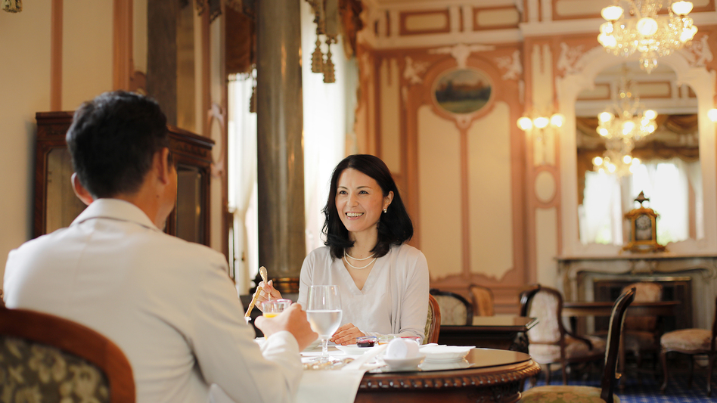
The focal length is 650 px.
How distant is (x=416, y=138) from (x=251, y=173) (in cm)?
302

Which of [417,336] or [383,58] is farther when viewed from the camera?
[383,58]

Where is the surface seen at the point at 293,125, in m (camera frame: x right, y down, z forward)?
(-0.44, -0.51, 4.40)

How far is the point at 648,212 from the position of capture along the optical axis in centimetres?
711

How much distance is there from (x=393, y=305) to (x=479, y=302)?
3300mm

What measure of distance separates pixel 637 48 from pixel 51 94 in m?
4.69

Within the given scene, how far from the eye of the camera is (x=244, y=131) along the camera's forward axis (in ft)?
18.5

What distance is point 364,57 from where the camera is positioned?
7.79 m

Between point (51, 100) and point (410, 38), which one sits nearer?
point (51, 100)

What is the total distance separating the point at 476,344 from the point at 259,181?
182 centimetres

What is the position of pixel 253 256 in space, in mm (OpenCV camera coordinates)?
(-883, 465, 5508)

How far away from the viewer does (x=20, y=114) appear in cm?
308

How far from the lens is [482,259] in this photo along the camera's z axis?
7.81 metres

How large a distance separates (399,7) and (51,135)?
5.77 metres

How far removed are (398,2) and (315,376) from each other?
7.31 metres

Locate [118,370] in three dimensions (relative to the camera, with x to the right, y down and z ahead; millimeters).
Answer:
(-328, 231, 894)

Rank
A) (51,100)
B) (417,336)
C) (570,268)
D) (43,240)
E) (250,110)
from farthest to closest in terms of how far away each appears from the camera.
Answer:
(570,268), (250,110), (51,100), (417,336), (43,240)

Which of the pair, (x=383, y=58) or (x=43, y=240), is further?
(x=383, y=58)

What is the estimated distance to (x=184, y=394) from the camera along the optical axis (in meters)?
1.07

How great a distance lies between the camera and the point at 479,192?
25.7ft

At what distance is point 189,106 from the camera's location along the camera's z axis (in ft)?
14.2

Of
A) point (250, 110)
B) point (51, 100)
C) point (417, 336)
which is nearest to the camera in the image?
point (417, 336)

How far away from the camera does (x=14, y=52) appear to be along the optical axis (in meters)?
3.06
